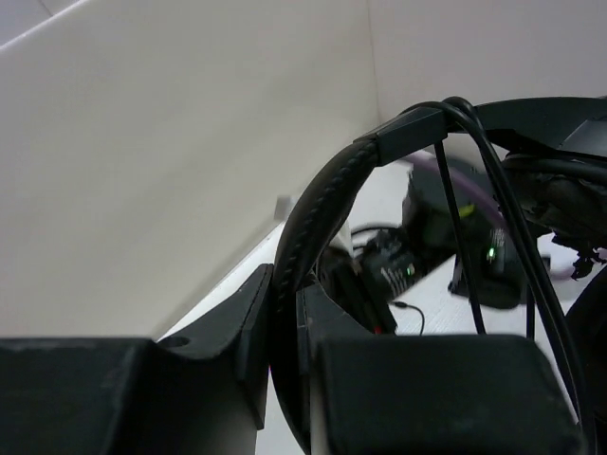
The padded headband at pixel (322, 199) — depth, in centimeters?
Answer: 10.9 centimeters
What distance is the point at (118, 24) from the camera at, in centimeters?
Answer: 47.5 centimeters
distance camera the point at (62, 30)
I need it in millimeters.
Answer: 441 millimeters
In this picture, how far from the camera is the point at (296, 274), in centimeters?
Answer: 11.0 centimeters
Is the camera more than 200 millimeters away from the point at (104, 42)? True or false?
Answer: True
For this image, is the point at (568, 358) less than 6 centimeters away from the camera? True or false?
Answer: False
